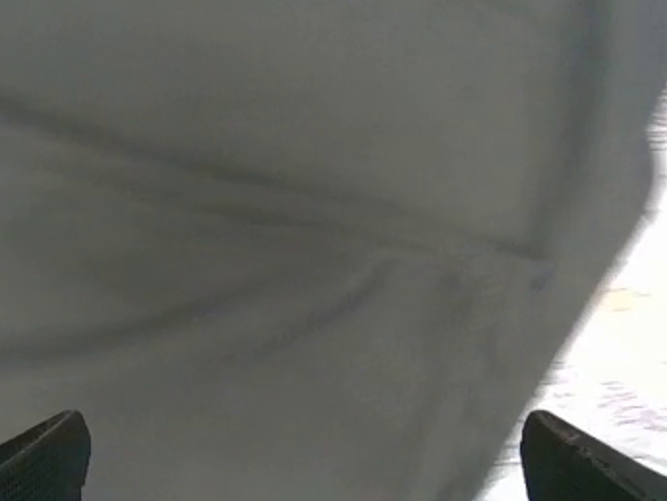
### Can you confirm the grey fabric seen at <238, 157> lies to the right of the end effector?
No

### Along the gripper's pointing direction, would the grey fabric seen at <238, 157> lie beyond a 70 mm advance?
Yes

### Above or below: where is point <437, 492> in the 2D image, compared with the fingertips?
Below

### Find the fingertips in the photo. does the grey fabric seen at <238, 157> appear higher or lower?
Higher

